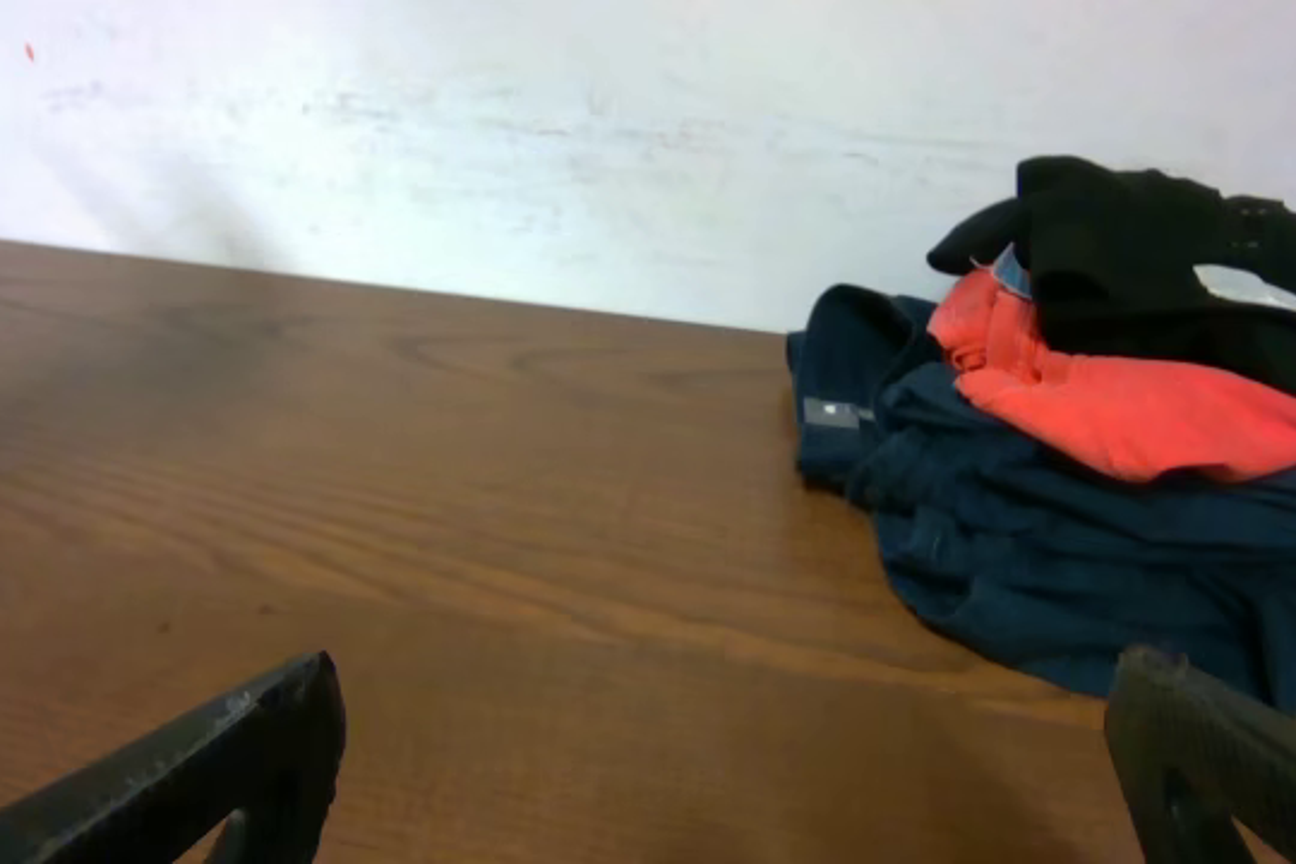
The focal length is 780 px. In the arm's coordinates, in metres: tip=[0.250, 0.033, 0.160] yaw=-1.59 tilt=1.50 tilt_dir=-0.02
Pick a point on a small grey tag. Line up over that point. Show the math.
Small grey tag: pixel (834, 416)
Going straight down, the gripper lands: below the image
Offset right in the image ≈ 0.064 m
Offset up in the image ≈ 0.310 m
Image right, in the arm's axes = (cos(yaw), sin(yaw)) = (cos(-1.59), sin(-1.59)) = (-0.019, -1.000)
Image up, in the arm's axes = (-sin(yaw), cos(yaw)) = (1.000, -0.019)
Move = offset right × image right + offset up × image up = 0.064 × (-0.019, -1.000) + 0.310 × (1.000, -0.019) = (0.309, -0.070) m
New position = tip + move = (0.250, 0.033) + (0.309, -0.070) = (0.559, -0.037) m
Length of the move = √(0.309² + (-0.070)²) = 0.317 m
Lined up before moving (within 0.02 m)? 0.317 ≥ 0.02, so no
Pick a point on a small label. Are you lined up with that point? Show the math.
Small label: pixel (1230, 284)
Going straight down, the gripper lands: below the image
Offset right in the image ≈ 0.232 m
Offset up in the image ≈ 0.276 m
Image right, in the arm's axes = (cos(yaw), sin(yaw)) = (cos(-1.59), sin(-1.59)) = (-0.019, -1.000)
Image up, in the arm's axes = (-sin(yaw), cos(yaw)) = (1.000, -0.019)
Move = offset right × image right + offset up × image up = 0.232 × (-0.019, -1.000) + 0.276 × (1.000, -0.019) = (0.272, -0.237) m
New position = tip + move = (0.250, 0.033) + (0.272, -0.237) = (0.522, -0.204) m
Length of the move = √(0.272² + (-0.237)²) = 0.361 m
Lined up (within 0.02 m)? 0.361 ≥ 0.02, so no
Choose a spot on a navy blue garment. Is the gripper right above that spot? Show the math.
Navy blue garment: pixel (1057, 562)
Going straight down, the gripper lands: below the image
Offset right in the image ≈ 0.152 m
Offset up in the image ≈ 0.208 m
Image right, in the arm's axes = (cos(yaw), sin(yaw)) = (cos(-1.59), sin(-1.59)) = (-0.019, -1.000)
Image up, in the arm's axes = (-sin(yaw), cos(yaw)) = (1.000, -0.019)
Move = offset right × image right + offset up × image up = 0.152 × (-0.019, -1.000) + 0.208 × (1.000, -0.019) = (0.205, -0.156) m
New position = tip + move = (0.250, 0.033) + (0.205, -0.156) = (0.455, -0.123) m
Length of the move = √(0.205² + (-0.156)²) = 0.258 m
Lined up (within 0.02 m)? 0.258 ≥ 0.02, so no
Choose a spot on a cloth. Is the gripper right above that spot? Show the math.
Cloth: pixel (1143, 418)
Going straight down, the gripper lands: below the image
Offset right in the image ≈ 0.180 m
Offset up in the image ≈ 0.223 m
Image right, in the arm's axes = (cos(yaw), sin(yaw)) = (cos(-1.59), sin(-1.59)) = (-0.019, -1.000)
Image up, in the arm's axes = (-sin(yaw), cos(yaw)) = (1.000, -0.019)
Move = offset right × image right + offset up × image up = 0.180 × (-0.019, -1.000) + 0.223 × (1.000, -0.019) = (0.220, -0.184) m
New position = tip + move = (0.250, 0.033) + (0.220, -0.184) = (0.470, -0.151) m
Length of the move = √(0.220² + (-0.184)²) = 0.287 m
Lined up (within 0.02 m)? 0.287 ≥ 0.02, so no
